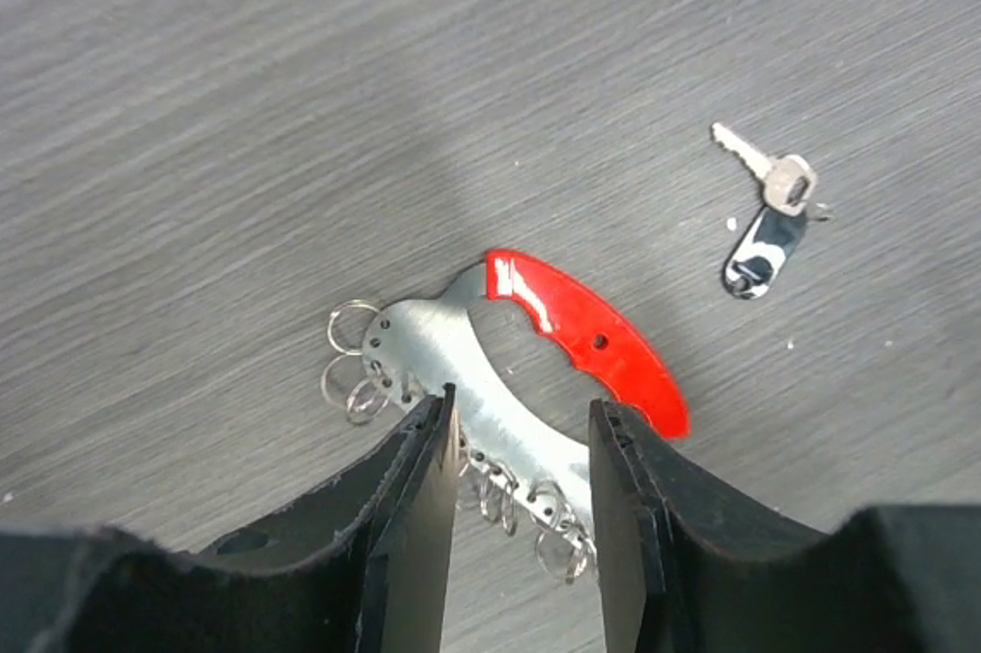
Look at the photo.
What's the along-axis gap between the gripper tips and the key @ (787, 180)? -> Around 15 centimetres.
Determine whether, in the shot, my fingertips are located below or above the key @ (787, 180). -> Below.
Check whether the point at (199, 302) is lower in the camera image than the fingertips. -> No.
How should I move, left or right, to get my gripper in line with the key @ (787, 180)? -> Right.
